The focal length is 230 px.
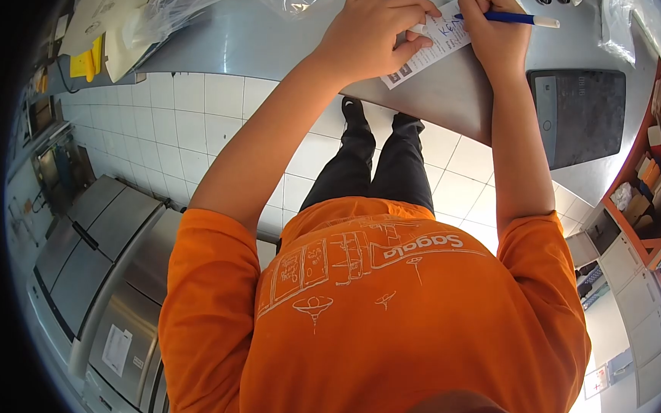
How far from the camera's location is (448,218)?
1371 millimetres

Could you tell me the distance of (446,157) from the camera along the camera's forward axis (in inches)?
46.62

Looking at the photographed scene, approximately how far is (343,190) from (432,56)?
474 millimetres

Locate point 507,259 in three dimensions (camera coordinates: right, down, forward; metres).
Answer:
(0.213, 0.069, 0.221)

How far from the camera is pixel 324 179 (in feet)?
2.292

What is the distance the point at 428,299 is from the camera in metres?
0.162

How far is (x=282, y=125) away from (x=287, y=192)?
131.0cm

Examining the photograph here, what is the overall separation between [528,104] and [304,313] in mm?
312

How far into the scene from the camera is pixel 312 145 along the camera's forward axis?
128.3 cm

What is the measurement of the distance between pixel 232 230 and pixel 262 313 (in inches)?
3.63

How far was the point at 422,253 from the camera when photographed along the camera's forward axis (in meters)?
0.194

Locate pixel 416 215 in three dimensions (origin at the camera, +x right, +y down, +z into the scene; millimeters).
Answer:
(188, 20, 488)

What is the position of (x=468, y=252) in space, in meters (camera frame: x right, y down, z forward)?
(0.124, 0.044, 0.184)

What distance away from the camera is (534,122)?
0.591ft

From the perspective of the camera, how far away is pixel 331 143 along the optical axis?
4.131ft

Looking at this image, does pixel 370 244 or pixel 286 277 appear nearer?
pixel 286 277

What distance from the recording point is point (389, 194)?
0.559m

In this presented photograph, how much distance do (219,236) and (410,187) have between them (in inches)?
18.57

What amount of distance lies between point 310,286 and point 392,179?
1.600ft
